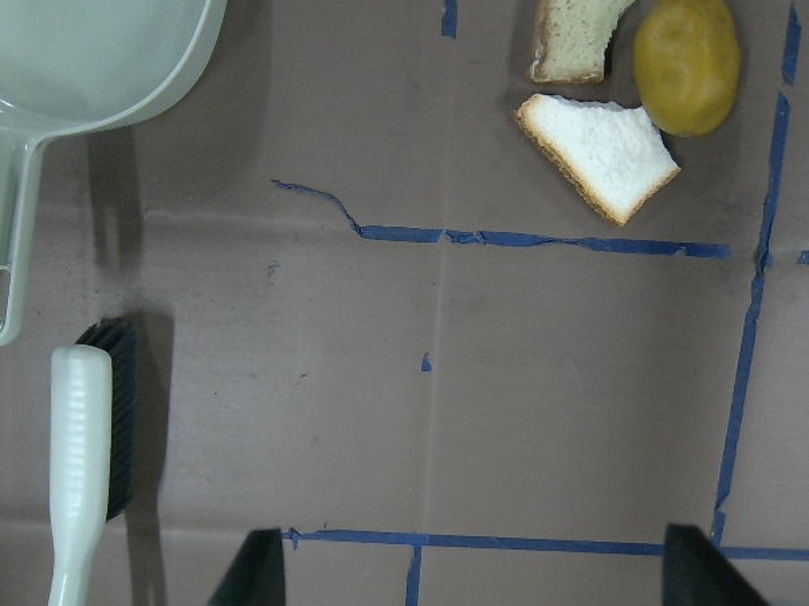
Prompt: Where is the yellow-brown potato vertically relative to where my hand is pointing, in the wrist camera image?
Response: 191 mm up

Prompt: Should the jaws be shifted right to match up with the yellow-brown potato?
Response: yes

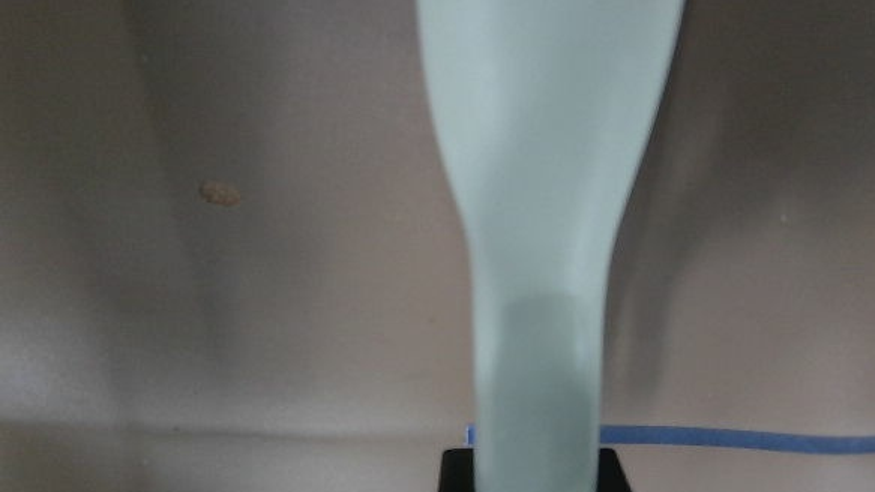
Prompt: Where is the brush handle located at (548, 179) vertically relative to where my hand is pointing, in the wrist camera image?
Response: 72 mm up

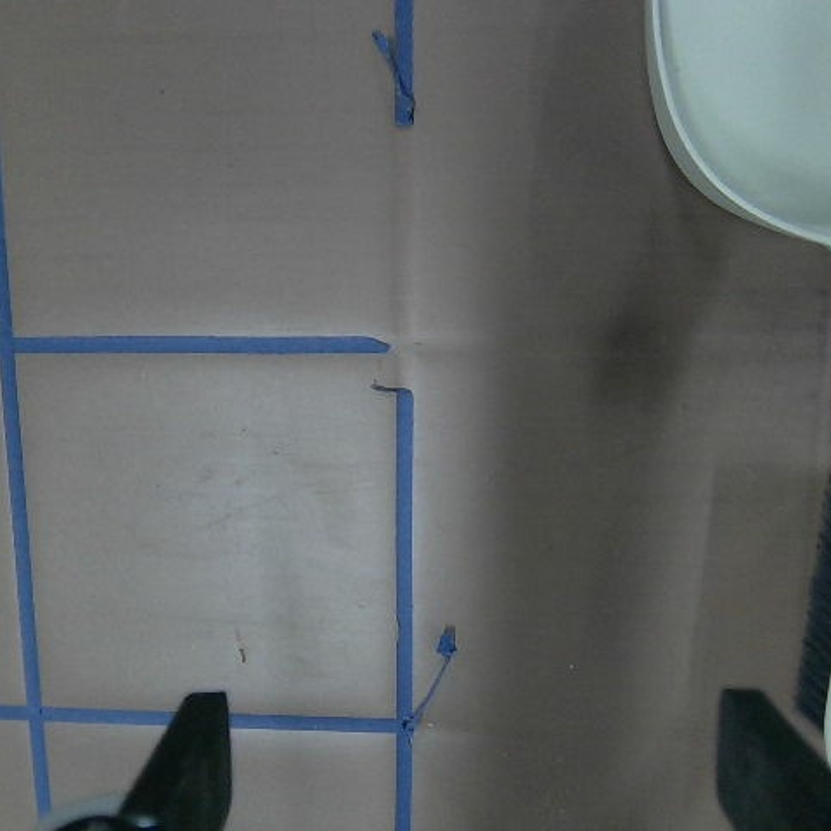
Prompt: Where is the dustpan located at (812, 104) vertically relative to where my hand is pointing, in the wrist camera image?
Response: 196 mm up

